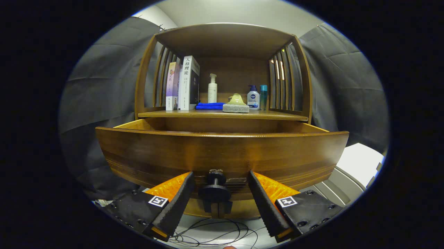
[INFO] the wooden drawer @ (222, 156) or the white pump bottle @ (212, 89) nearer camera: The wooden drawer.
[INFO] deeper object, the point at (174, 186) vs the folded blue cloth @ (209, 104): The folded blue cloth @ (209, 104).
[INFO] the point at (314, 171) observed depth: 15.3 cm.
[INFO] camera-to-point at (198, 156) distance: 14.0 cm.
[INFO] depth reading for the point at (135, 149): 14.0 cm.
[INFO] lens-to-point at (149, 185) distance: 15.7 cm.
